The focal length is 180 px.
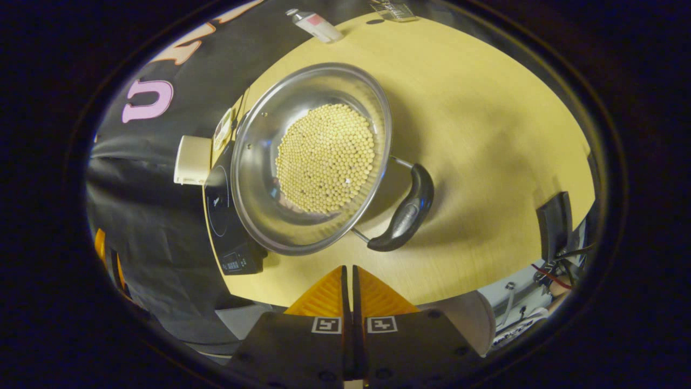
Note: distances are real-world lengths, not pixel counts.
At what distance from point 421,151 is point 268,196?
0.25 m

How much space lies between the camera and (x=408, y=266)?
0.634ft

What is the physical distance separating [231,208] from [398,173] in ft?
1.15

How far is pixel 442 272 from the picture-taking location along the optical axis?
17.0 centimetres

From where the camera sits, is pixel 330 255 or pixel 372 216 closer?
pixel 372 216

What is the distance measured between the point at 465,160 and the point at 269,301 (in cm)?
53.5

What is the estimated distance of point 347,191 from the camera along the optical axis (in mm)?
213

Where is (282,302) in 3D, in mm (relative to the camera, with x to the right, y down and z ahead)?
(-150, 276, 323)

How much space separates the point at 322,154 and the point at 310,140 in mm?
38

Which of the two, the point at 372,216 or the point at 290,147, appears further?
the point at 290,147

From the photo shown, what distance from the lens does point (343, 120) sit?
8.47 inches

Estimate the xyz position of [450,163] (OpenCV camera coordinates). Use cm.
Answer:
(12.1, -4.7, 17.2)

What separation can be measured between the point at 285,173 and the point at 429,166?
0.21 metres

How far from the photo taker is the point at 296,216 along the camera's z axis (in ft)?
0.81

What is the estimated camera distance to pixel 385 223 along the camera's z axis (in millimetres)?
211

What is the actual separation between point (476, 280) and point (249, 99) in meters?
0.75

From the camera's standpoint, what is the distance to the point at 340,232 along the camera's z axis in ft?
0.47

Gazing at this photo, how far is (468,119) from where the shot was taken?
15.5 cm

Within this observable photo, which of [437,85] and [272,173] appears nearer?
[437,85]

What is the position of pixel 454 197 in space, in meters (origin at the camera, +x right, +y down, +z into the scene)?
(0.122, -0.002, 0.169)

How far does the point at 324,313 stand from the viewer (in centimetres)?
7.2
